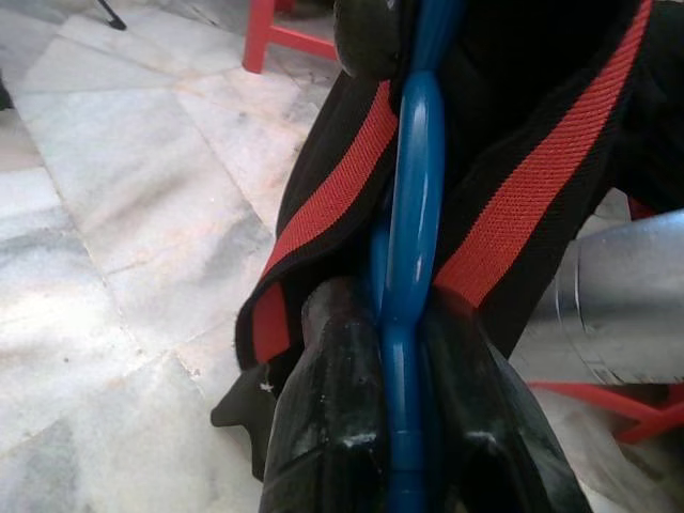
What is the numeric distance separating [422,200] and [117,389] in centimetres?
77.2

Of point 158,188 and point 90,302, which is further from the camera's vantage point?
point 158,188

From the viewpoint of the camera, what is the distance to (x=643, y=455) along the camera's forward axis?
860 mm

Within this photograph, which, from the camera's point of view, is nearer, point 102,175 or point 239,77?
point 102,175

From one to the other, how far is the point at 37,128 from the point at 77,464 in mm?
712

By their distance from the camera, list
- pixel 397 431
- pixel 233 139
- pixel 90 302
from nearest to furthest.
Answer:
pixel 397 431
pixel 90 302
pixel 233 139

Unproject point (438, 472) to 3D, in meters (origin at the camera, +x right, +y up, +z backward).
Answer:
(0.013, -0.030, -0.061)

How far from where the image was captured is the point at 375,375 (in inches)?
2.44

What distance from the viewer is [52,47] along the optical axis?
3.500 feet

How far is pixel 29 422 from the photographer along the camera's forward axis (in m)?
0.658

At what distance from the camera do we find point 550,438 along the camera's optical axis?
6.0cm

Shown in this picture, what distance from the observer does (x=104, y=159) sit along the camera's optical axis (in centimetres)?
92.6

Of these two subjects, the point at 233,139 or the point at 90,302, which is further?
the point at 233,139

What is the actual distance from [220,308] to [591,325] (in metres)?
0.668

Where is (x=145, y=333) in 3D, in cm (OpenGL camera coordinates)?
(-35.2, -13.3, -75.8)

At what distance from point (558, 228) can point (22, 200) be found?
40.32 inches

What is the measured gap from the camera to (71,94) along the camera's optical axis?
100.1 centimetres

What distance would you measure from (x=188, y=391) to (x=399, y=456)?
0.736 m

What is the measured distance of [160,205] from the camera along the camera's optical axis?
35.23 inches

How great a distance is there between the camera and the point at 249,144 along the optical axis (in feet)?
3.360

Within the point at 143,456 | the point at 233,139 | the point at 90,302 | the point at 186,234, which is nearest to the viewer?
the point at 143,456

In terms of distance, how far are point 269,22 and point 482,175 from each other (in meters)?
1.148

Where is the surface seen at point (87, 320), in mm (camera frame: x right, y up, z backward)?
(-453, -108, -752)
